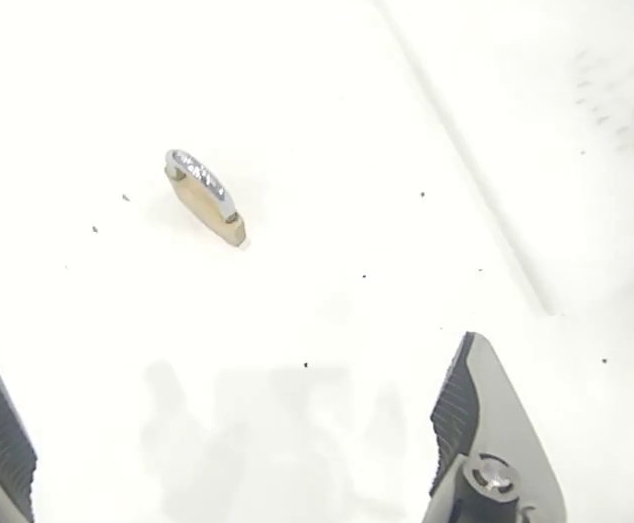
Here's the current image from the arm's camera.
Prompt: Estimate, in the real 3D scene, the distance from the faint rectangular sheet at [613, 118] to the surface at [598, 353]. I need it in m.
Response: Around 0.123 m

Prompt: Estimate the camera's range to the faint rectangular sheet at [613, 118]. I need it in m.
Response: Around 0.279 m

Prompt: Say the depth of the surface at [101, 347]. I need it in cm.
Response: Around 23.0 cm

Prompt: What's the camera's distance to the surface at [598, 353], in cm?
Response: Around 25.7 cm

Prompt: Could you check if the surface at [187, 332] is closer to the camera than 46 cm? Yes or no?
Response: Yes

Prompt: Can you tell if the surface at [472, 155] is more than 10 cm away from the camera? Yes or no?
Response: Yes

